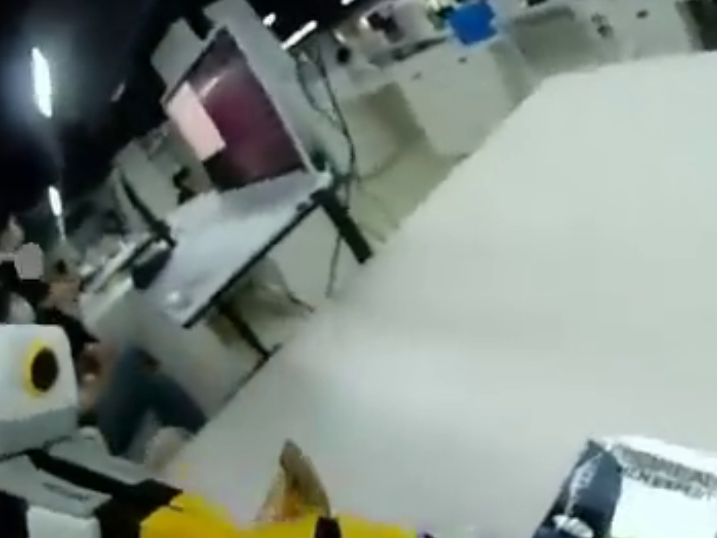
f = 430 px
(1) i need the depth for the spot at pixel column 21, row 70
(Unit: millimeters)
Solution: roughly 2245 millimeters
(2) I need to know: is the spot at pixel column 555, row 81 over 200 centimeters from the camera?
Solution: no
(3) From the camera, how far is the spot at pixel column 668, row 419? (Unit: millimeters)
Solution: roughly 205 millimeters
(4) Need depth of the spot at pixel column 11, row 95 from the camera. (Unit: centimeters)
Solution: roughly 235.9 centimeters
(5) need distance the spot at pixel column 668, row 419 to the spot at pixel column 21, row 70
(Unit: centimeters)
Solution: roughly 368.5 centimeters
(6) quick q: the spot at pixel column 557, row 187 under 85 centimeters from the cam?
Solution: yes
